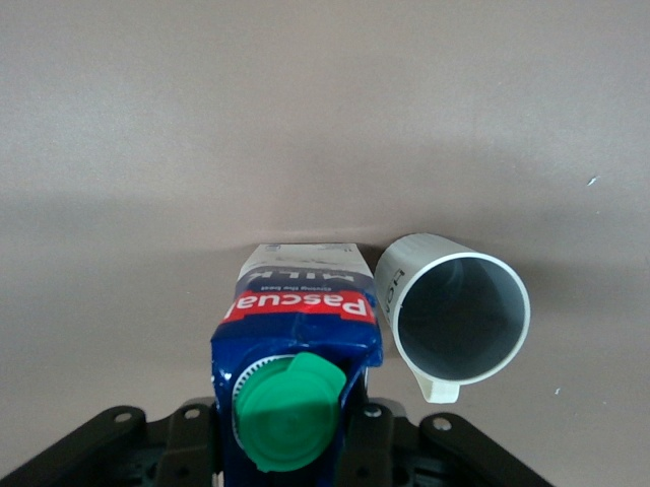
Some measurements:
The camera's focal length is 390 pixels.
1. Which would the camera see as farther away: the round green cap at pixel (x=289, y=414) or the surface at (x=99, y=69)?
the surface at (x=99, y=69)
2. Looking at this photo, is the surface at (x=480, y=92) or the surface at (x=631, y=444) farther from where the picture was taken?
the surface at (x=631, y=444)
3. What's the distance to the surface at (x=249, y=404) from the camera position? [inches] No need to be exact.
4 inches
4. What is the distance between the camera and the surface at (x=37, y=423)? [inches] No need to be exact.
13 inches
5. How far from the camera would you say the surface at (x=553, y=240) is? [inches] No need to be exact.
13 inches
